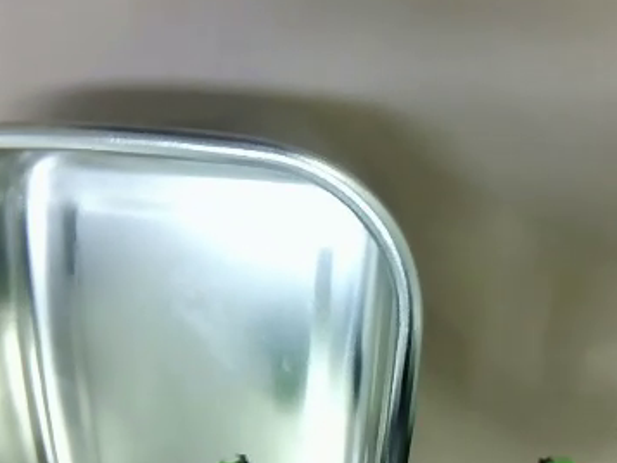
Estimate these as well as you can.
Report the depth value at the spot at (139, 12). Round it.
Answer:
15 centimetres
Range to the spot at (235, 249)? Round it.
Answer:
16 centimetres
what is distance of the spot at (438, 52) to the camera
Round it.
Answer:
14 centimetres
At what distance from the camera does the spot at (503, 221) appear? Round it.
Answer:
15 centimetres
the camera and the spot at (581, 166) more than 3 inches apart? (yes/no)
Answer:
yes
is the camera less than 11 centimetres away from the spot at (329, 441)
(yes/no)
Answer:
no
